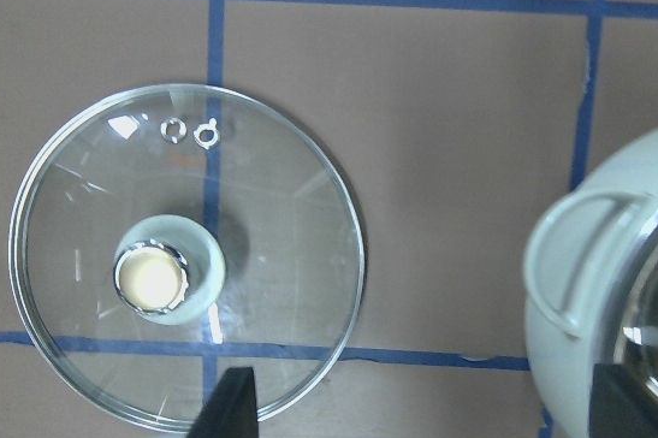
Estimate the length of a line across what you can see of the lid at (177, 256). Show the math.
Actual size ≈ 24.1 cm
Opposite edges: (12, 281), (360, 229)
Apparent size = √((360 - 12)² + (281 - 229)²) = 352 px
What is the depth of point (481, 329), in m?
0.385
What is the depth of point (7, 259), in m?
0.384
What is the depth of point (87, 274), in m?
0.384
